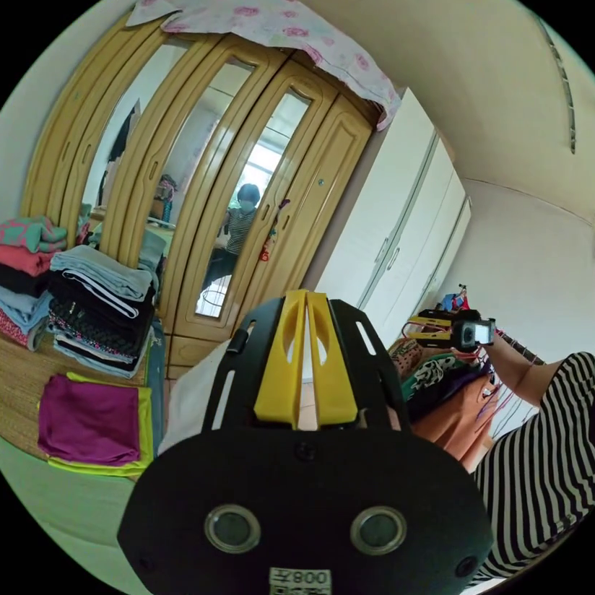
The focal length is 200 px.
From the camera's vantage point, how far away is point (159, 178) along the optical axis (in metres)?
0.755

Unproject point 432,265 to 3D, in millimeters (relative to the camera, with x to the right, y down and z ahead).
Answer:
(1837, -442, 2372)

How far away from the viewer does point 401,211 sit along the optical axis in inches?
62.39

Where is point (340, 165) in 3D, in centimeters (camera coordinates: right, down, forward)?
(29.4, -93.4, 123.5)

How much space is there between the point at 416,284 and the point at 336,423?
278.5 cm

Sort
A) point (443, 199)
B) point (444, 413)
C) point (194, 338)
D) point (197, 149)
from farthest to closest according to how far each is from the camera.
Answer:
point (443, 199)
point (194, 338)
point (197, 149)
point (444, 413)

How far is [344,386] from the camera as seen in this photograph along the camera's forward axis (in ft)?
0.226

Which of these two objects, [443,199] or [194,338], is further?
[443,199]

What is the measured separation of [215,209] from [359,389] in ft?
3.704

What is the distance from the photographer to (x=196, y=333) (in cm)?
125.7

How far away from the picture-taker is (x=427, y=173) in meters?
1.525

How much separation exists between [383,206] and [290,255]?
87.1 centimetres

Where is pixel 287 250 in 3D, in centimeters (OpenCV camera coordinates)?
(-6.9, -32.4, 136.3)

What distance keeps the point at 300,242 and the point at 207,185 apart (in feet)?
2.355

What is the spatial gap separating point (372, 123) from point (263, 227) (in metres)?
1.196

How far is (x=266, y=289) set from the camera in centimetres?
142.4

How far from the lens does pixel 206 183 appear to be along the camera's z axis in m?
0.878

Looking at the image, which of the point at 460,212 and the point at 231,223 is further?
the point at 460,212

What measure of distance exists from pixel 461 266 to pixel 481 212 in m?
0.886

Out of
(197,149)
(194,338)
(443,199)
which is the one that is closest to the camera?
(197,149)

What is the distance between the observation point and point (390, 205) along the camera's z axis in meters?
1.478

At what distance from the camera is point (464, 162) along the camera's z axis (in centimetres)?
190.5
